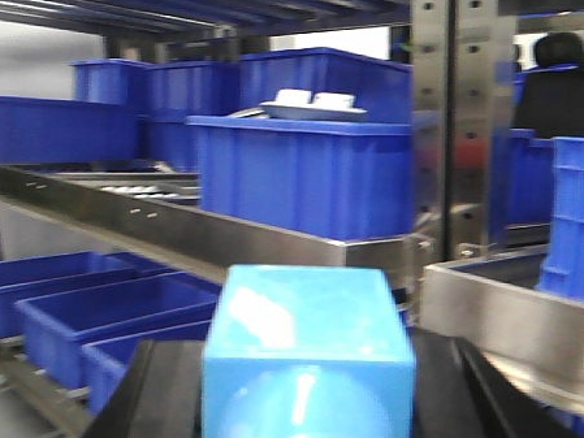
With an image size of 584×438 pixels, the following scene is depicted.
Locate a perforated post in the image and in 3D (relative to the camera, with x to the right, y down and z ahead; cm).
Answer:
[463, 77], at (21.5, -17.8, 80.5)

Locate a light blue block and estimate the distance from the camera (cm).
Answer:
(307, 351), 9.3 cm

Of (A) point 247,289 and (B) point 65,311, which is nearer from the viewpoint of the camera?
(A) point 247,289

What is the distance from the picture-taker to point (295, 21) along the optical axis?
2.00 metres

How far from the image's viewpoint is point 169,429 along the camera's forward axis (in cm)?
9.3

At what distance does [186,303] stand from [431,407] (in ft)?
6.41

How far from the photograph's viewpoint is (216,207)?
1048 mm

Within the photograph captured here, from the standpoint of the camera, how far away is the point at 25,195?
1523 millimetres

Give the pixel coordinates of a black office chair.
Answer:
(561, 82)

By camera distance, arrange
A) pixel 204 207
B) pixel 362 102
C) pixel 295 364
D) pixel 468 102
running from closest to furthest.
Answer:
pixel 295 364 < pixel 468 102 < pixel 204 207 < pixel 362 102

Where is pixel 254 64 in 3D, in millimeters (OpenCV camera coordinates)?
(-95, -389, 1614)

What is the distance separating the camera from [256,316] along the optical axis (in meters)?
0.10

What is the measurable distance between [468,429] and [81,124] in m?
1.85

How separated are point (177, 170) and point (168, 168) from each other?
0.04 meters

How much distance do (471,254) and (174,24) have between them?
1.67 m

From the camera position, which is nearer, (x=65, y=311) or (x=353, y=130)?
(x=353, y=130)

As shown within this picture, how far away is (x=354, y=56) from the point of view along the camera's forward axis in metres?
1.38

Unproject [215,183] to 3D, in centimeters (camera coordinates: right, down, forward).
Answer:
(-12.4, -5.7, 104.2)

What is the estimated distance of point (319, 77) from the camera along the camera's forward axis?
145.4cm

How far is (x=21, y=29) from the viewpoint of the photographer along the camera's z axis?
2306 millimetres
